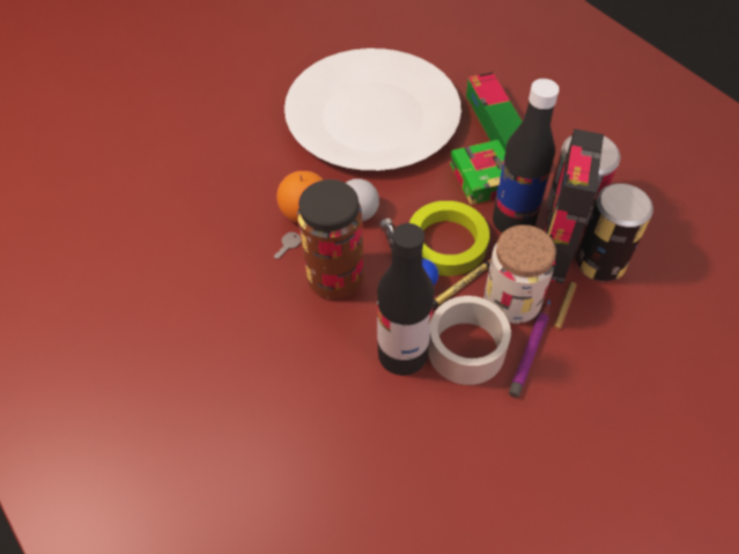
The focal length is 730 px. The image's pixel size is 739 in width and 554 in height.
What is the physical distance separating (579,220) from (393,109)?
1.314 feet

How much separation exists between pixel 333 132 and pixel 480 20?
0.367 metres

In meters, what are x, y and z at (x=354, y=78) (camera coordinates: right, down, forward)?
(-0.023, -0.313, 1.151)

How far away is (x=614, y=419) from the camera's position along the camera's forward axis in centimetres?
82.5

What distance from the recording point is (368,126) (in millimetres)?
1094

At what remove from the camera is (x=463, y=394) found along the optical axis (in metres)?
0.845

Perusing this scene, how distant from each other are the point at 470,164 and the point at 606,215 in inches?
9.20

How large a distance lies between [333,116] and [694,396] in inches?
25.11

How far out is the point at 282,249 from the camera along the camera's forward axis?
967 mm

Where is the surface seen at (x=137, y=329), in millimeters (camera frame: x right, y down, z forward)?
(-283, 64, 903)

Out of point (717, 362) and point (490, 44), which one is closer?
point (717, 362)

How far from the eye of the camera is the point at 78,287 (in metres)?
0.940

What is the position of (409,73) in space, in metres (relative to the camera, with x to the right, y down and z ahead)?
(0.064, -0.320, 1.147)

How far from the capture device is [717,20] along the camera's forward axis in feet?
7.930

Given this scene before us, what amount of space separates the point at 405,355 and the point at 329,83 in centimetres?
51.4

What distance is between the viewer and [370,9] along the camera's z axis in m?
1.263

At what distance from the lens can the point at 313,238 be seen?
32.38 inches

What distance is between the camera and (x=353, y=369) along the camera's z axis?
34.13 inches

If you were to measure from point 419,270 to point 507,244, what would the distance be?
0.157 meters
